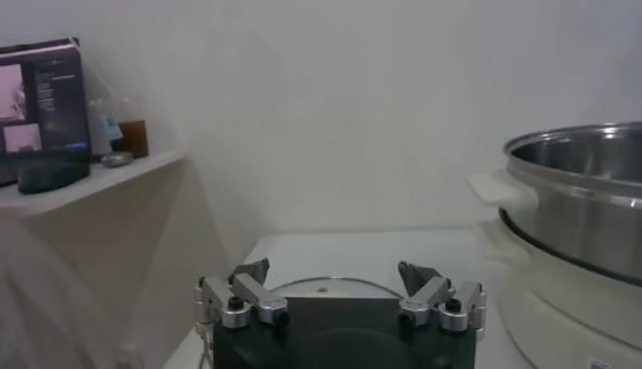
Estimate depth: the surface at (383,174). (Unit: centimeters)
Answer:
67.7 cm or so.
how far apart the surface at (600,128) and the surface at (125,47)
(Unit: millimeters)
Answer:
roughly 860 mm
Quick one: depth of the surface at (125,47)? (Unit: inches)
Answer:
That's 27.8 in.
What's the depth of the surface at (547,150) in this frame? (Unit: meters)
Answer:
0.411 m, roughly.
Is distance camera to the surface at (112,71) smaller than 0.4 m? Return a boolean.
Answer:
false
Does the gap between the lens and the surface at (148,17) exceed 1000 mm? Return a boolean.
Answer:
false
